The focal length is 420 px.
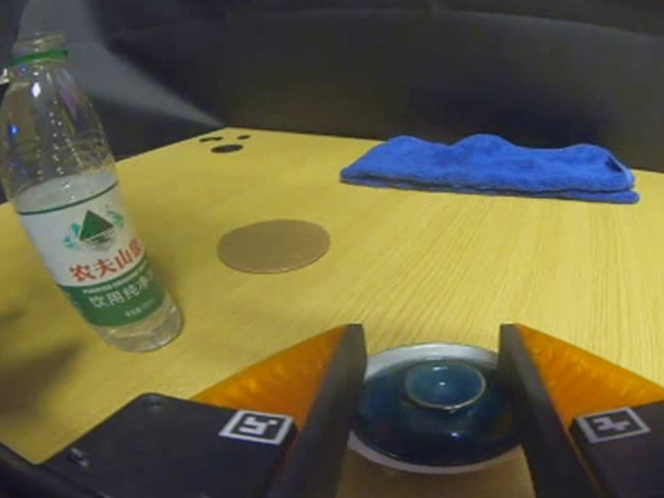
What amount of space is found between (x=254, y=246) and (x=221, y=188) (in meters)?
0.171

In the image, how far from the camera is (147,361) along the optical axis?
0.237 metres

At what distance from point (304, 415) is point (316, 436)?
1.0 cm

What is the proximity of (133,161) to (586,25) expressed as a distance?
2.427ft

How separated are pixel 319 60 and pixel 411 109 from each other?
168 mm

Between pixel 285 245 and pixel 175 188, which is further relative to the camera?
pixel 175 188

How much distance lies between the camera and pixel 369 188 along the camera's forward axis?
46.4cm

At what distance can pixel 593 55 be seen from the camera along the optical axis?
368mm

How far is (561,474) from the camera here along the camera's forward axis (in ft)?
0.206

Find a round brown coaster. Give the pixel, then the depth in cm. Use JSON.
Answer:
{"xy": [273, 245], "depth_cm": 36.2}

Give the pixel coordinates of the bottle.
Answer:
(80,214)

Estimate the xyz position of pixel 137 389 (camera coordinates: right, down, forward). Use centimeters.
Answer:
(-12.3, 9.9, 21.5)

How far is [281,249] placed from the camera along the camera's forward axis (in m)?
0.356

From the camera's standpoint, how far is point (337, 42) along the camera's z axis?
1.710 ft

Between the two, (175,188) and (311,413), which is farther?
(175,188)

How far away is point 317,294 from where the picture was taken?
0.294 metres

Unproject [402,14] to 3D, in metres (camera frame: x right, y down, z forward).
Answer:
(0.078, -0.351, 0.449)

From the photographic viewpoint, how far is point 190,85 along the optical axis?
708mm

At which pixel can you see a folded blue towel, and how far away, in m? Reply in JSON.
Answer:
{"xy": [492, 167], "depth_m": 0.453}
